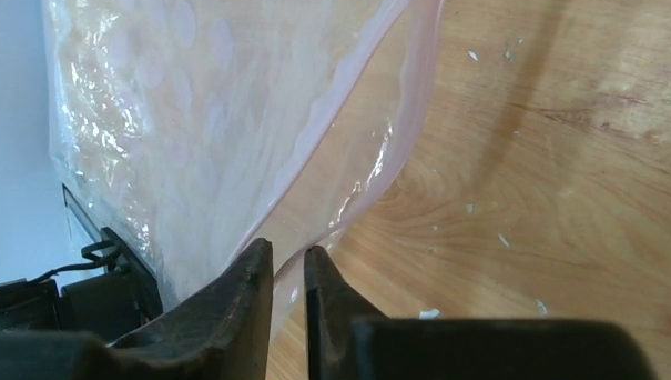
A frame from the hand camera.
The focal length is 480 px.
[INFO] depth reading for the zipper strip at x=335, y=95 (centimetres): 18
[INFO] depth reading for the surface at x=528, y=58 (centimetres): 13
[INFO] depth reading for the surface at x=318, y=112 (centimetres): 19
[INFO] depth reading for the surface at x=385, y=87 (centimetres): 17
[INFO] depth reading for the surface at x=541, y=103 (centimetres): 13
[INFO] depth reading for the surface at x=207, y=323 (centimetres): 8
